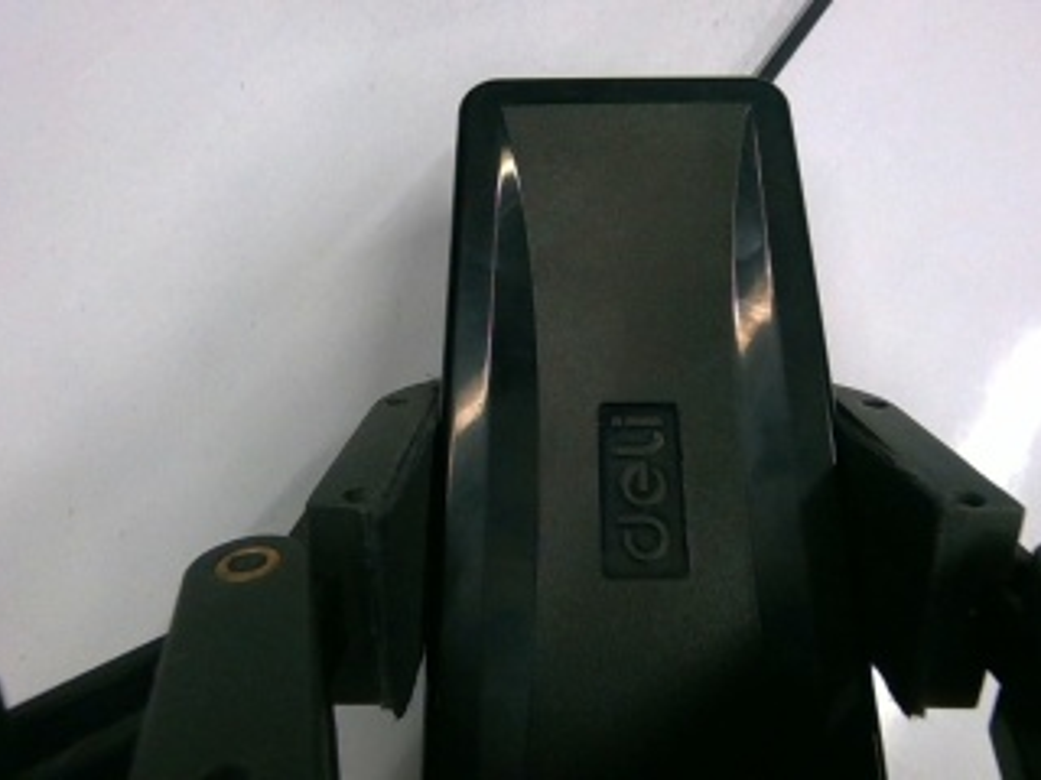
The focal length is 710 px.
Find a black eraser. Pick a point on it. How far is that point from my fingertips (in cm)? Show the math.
Where the fingertips would meet: pixel (626, 437), depth ≈ 11.4 cm
Black eraser: pixel (626, 404), depth ≈ 7.9 cm
Forward = object depth - fingertip depth = 7.9 - 11.4 = -3.5 cm
Right of the fingertips ≈ -0.3 cm
Down from the fingertips ≈ -0.6 cm
Straight-line distance = √(forward² + right² + down²) = √((-3.5)² + (-0.3)² + (-0.6)²) = 3.6 cm
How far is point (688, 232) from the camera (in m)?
0.087
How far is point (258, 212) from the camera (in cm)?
13.6
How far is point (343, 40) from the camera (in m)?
0.150
